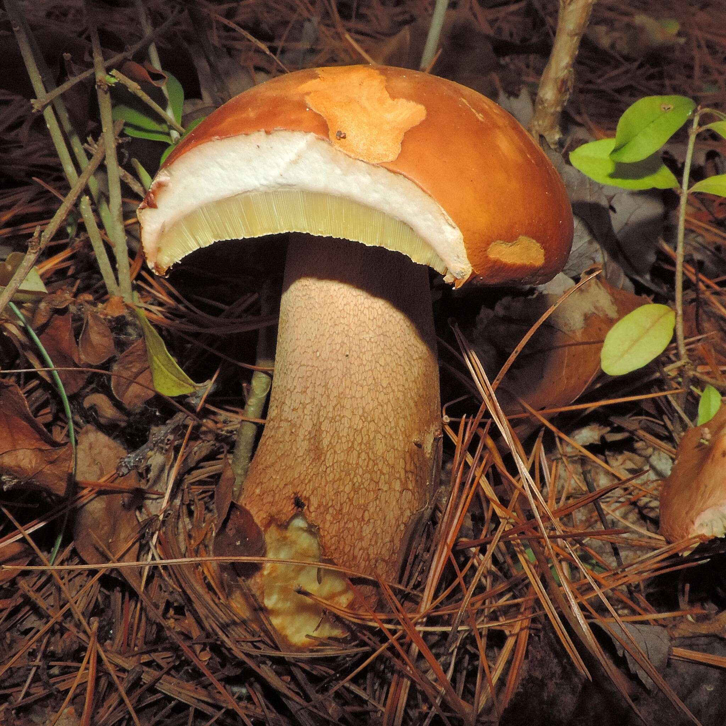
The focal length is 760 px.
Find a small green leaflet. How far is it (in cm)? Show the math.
Position in the image: (621, 172)
Opposite edges: (570, 155), (677, 183)
Size in pixels = √((677 − 570)² + (183 − 155)²) = 111 px
Physical size ≈ 3.4 cm
Distance from the camera = focal length × physical size / size in pixels = 760 × 3.4 / 111 = 23.3 cm
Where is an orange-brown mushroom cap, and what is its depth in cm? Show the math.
Position in the image: (409, 149)
Opposite edges: (212, 115), (569, 205)
Size in pixels = √((569 − 212)² + (205 − 115)²) = 368 px
Physical size ≈ 8.5 cm
Distance from the camera = focal length × physical size / size in pixels = 760 × 8.5 / 368 = 17.6 cm
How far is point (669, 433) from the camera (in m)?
0.254
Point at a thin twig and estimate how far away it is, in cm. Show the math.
Position in the image: (112, 168)
Opposite edges: (83, 2), (127, 300)
Size in pixels = √((127 − 83)² + (300 − 2)²) = 301 px
Physical size ≈ 9.0 cm
Distance from the camera = focal length × physical size / size in pixels = 760 × 9.0 / 301 = 22.7 cm
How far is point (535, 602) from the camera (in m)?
0.218
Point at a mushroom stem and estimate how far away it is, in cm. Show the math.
Position in the image: (350, 406)
Opposite edges: (341, 565), (356, 243)
Size in pixels = √((356 − 341)² + (565 − 243)²) = 322 px
Physical size ≈ 8.9 cm
Distance from the camera = focal length × physical size / size in pixels = 760 × 8.9 / 322 = 21.0 cm
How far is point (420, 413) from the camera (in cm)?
21.8
